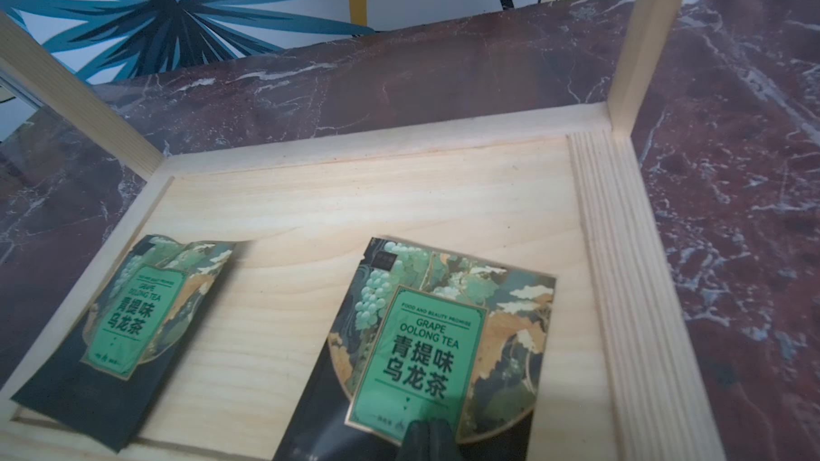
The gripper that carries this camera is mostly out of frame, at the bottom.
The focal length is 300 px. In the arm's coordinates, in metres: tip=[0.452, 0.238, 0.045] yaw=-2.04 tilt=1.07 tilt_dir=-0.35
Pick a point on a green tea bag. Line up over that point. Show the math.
Green tea bag: at (436, 352)
Where the gripper would land: (433, 438)
Error right in the image ≈ 0.003 m
Error up in the image ≈ 0.025 m
Image right, in the arm's axes = (cos(yaw), sin(yaw)) = (cos(-2.04), sin(-2.04)) = (-0.452, -0.892)
Image up, in the arm's axes = (-sin(yaw), cos(yaw)) = (0.892, -0.452)
Move = error right × image right + error up × image up = 0.003 × (-0.452, -0.892) + 0.025 × (0.892, -0.452) = (0.021, -0.014) m
New position = tip + move = (0.452, 0.238) + (0.021, -0.014) = (0.473, 0.224) m
Distance to move = √(0.021² + (-0.014)²) = 0.025 m
Lined up before the move (within 0.02 m)? 0.025 ≥ 0.02, so no
